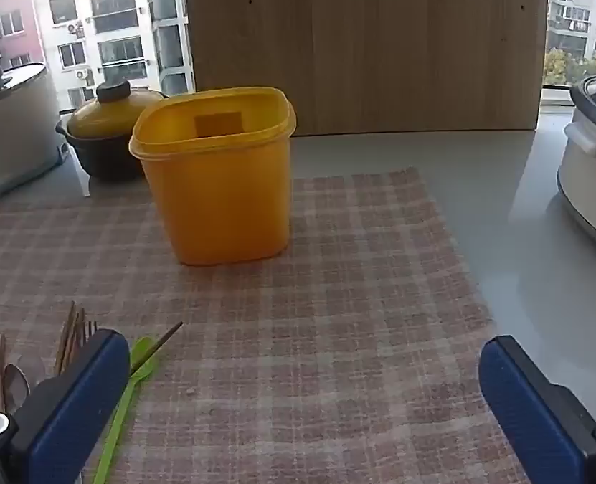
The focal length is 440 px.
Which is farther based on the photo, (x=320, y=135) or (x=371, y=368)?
(x=320, y=135)

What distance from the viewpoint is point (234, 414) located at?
31.0 centimetres

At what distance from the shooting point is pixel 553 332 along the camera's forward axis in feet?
1.14

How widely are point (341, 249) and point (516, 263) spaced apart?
186 millimetres

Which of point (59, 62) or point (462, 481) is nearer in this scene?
point (462, 481)

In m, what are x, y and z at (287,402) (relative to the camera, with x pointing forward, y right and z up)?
(0.318, -0.008, -0.121)

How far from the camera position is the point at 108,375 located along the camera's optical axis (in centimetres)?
9.8

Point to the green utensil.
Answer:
[115,434]

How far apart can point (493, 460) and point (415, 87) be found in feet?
1.73

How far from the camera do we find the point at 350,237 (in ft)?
1.52

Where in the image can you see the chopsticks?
[68,340]

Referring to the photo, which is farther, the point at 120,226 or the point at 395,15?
the point at 395,15

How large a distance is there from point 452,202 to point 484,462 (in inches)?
12.72

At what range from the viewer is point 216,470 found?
275mm

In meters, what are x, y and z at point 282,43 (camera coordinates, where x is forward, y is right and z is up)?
(0.576, -0.022, 0.278)

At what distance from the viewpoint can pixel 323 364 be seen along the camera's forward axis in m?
0.34

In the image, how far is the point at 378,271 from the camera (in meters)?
0.42

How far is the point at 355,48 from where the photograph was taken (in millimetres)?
584

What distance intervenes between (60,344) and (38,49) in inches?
23.49
